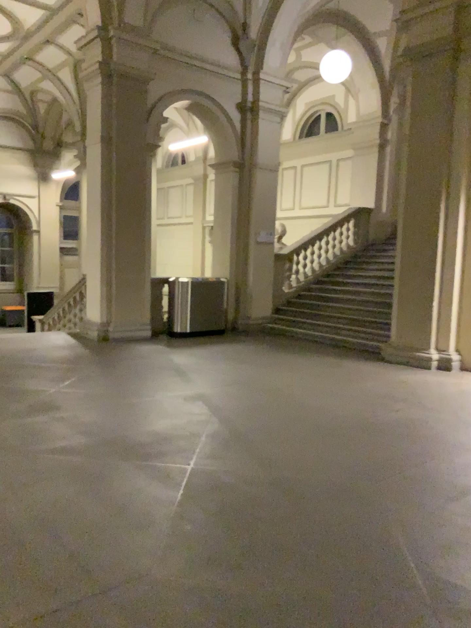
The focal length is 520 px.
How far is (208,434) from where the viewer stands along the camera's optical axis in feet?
13.2

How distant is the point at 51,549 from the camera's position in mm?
2404

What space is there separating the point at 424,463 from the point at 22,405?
331 cm

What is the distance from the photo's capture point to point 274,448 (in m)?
3.78

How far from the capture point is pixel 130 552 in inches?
94.4

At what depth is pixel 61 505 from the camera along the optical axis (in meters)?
2.81

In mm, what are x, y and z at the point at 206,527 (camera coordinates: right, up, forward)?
(-144, -1111, 2641)

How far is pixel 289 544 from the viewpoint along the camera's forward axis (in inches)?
98.7

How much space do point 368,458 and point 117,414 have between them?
6.78 feet

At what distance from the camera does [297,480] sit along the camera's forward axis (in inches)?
128

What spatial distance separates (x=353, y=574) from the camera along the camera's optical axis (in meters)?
2.29

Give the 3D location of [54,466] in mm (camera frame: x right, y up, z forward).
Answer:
(-1142, -1006, 3312)

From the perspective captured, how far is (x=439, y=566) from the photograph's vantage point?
2385mm

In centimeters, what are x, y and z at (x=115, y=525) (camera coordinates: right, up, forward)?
(-60, -109, 262)

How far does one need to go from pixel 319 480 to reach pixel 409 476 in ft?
2.04
